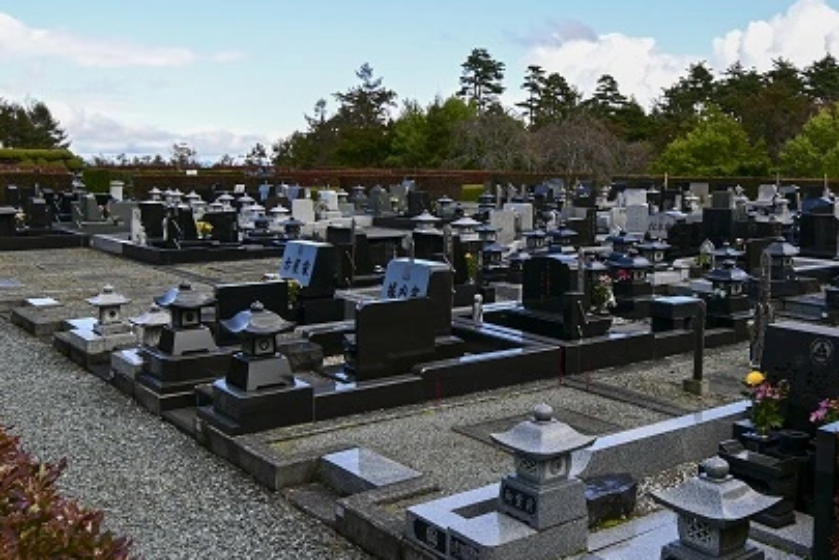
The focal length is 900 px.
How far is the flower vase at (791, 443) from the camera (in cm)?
625.4
